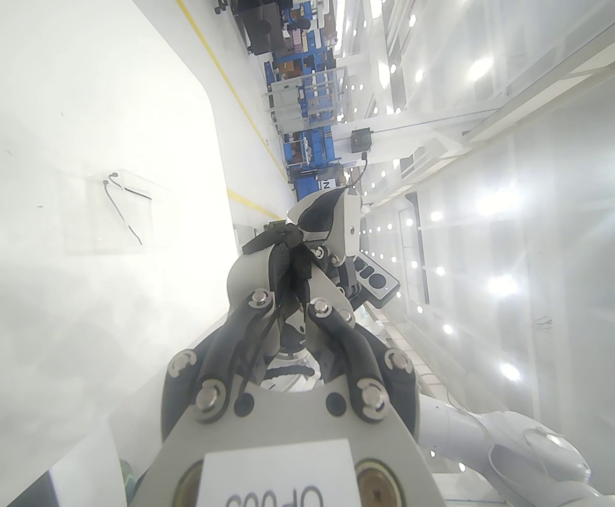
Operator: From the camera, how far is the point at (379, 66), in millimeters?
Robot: 7226 millimeters.
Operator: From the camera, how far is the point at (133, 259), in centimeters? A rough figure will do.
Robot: 30 centimeters.
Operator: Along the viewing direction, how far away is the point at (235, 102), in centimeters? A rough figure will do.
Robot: 274 centimeters.
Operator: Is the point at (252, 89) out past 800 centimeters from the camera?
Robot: No.
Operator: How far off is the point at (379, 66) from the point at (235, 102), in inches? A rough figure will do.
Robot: 284 inches.
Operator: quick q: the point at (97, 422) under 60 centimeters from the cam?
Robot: Yes.
